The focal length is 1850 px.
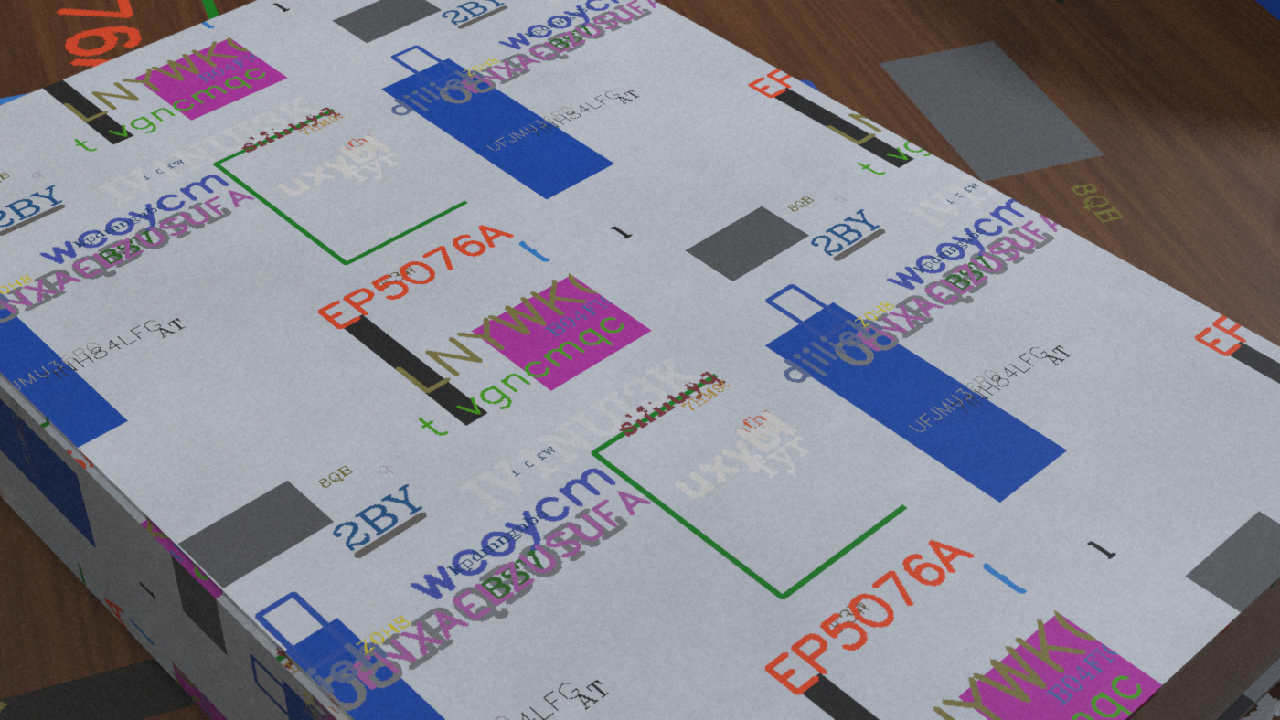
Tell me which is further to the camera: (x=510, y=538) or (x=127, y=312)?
(x=127, y=312)

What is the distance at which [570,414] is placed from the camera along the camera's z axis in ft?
0.823

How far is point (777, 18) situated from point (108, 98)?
0.148 m

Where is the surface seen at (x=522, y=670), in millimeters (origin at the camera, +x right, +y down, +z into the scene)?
(-14, 37, 218)

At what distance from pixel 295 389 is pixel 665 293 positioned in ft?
0.182

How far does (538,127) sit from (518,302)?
4.5 cm

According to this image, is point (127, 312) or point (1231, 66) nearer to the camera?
point (127, 312)

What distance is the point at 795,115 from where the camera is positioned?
1.005 feet

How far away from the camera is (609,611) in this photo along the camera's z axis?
225 millimetres

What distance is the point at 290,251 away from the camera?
10.89 inches

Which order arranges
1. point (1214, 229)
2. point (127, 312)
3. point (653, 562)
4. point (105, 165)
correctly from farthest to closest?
point (1214, 229), point (105, 165), point (127, 312), point (653, 562)

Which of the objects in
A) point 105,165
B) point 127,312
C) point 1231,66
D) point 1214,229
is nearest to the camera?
point 127,312

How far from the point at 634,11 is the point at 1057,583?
145 millimetres

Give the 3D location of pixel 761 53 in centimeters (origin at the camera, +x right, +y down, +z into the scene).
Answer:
(2.5, -6.3, 38.2)

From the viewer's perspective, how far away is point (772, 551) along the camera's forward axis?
23.2 cm

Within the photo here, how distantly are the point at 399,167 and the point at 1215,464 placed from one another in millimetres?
132

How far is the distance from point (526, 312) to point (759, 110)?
0.065 m

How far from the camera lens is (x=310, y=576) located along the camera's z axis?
228mm

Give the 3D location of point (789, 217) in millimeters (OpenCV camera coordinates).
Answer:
(23, -22, 285)

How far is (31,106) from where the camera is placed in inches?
11.99

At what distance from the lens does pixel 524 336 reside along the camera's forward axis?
263 mm

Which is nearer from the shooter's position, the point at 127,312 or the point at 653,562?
the point at 653,562

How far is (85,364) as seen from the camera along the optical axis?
0.257 m
